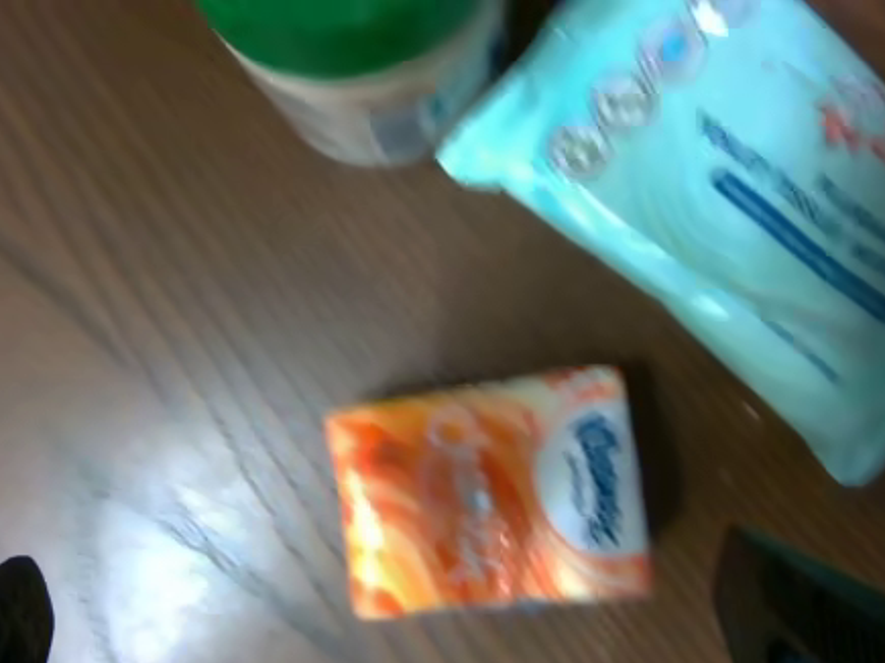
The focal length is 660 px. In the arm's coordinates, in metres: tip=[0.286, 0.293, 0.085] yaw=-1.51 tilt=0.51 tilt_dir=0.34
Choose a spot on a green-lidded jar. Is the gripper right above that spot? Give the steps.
Green-lidded jar: at (352, 55)
Where the gripper would land: (405, 520)
Error right in the picture ≈ -0.006 m
Error up in the picture ≈ 0.091 m
Picture right, in the arm's axes = (cos(yaw), sin(yaw)) = (cos(-1.51), sin(-1.51)) = (0.061, -0.998)
Picture up, in the arm's axes = (-sin(yaw), cos(yaw)) = (0.998, 0.061)
Move = error right * picture right + error up * picture up = -0.006 * (0.061, -0.998) + 0.091 * (0.998, 0.061) = (0.090, 0.012) m
Target = tip + move = (0.286, 0.293) + (0.090, 0.012) = (0.376, 0.305) m
Distance to move = sqrt(0.090^2 + 0.012^2) = 0.091 m
Lined up (within 0.02 m)? 0.091 >= 0.02, so no
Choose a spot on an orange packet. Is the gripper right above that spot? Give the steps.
Orange packet: at (491, 513)
Where the gripper would land: (405, 520)
Error right in the picture ≈ 0.020 m
Error up in the picture ≈ 0.002 m
Picture right, in the arm's axes = (cos(yaw), sin(yaw)) = (cos(-1.51), sin(-1.51)) = (0.061, -0.998)
Picture up, in the arm's axes = (-sin(yaw), cos(yaw)) = (0.998, 0.061)
Move = error right * picture right + error up * picture up = 0.020 * (0.061, -0.998) + 0.002 * (0.998, 0.061) = (0.003, -0.020) m
Target = tip + move = (0.286, 0.293) + (0.003, -0.020) = (0.289, 0.273) m
Distance to move = sqrt(0.003^2 + (-0.020)^2) = 0.02022 m
Lined up (within 0.02 m)? 0.02022 >= 0.02, so no
